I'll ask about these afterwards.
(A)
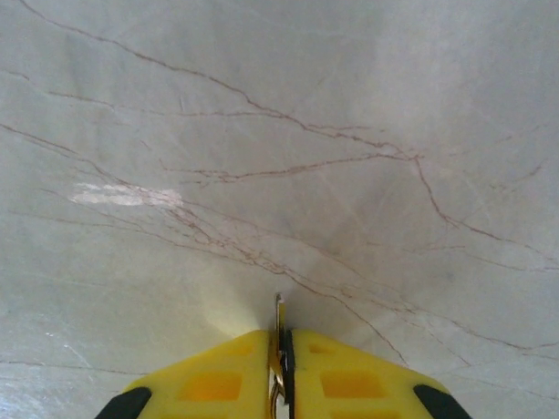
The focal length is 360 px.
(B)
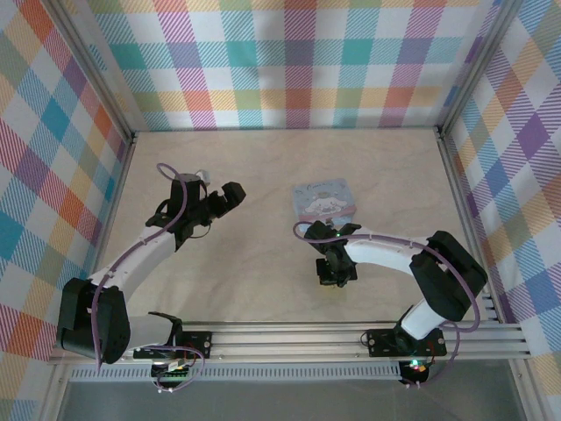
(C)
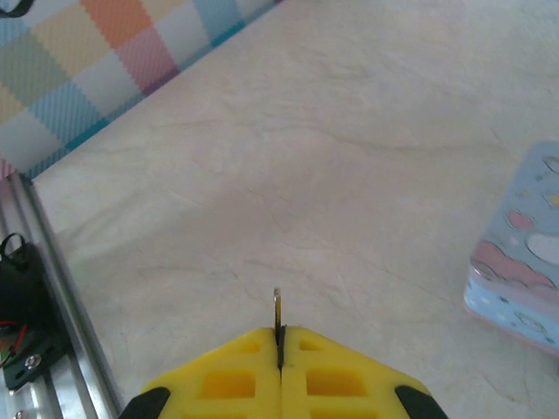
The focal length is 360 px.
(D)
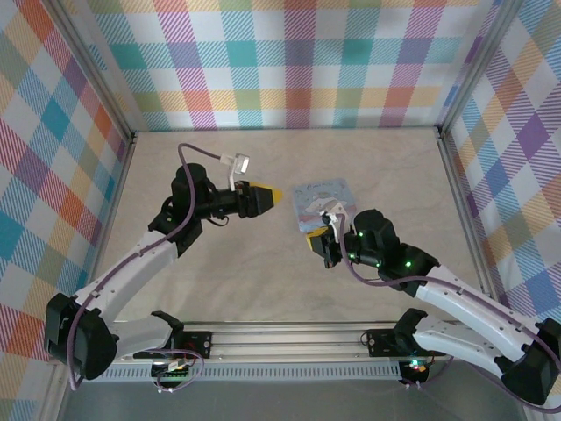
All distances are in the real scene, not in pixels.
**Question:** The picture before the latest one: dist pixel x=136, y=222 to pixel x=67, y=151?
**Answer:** 0.324 m.

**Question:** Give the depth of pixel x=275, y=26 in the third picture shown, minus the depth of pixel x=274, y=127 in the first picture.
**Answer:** 0.595 m.

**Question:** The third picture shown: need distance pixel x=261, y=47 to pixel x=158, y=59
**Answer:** 0.209 m.

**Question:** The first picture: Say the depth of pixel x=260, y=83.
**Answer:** 0.064 m.

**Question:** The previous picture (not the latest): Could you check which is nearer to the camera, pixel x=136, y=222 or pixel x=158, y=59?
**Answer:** Pixel x=136, y=222.

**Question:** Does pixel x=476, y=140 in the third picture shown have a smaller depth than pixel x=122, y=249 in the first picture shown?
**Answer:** Nope.

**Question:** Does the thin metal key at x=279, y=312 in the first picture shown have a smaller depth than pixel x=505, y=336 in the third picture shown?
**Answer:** Yep.

